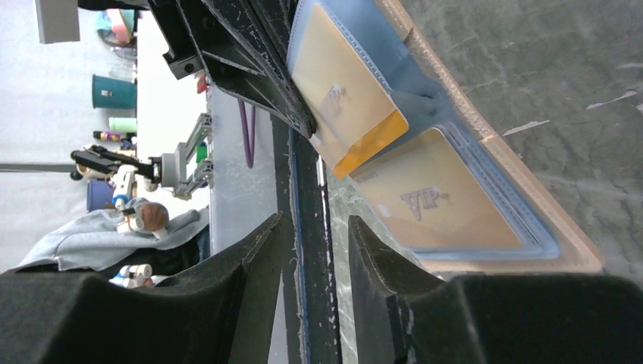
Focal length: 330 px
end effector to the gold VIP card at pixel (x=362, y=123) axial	0.8 inches.
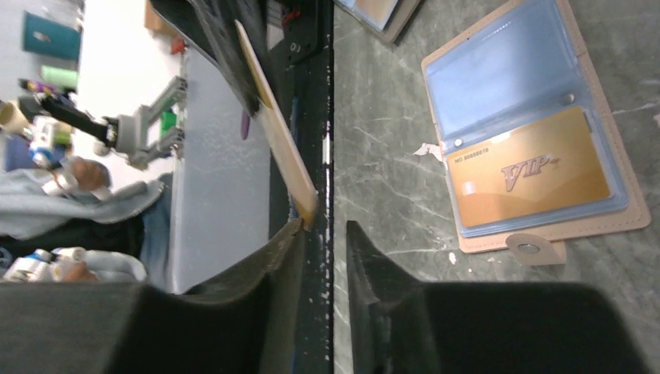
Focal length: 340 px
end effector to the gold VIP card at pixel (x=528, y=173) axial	2.4 inches.
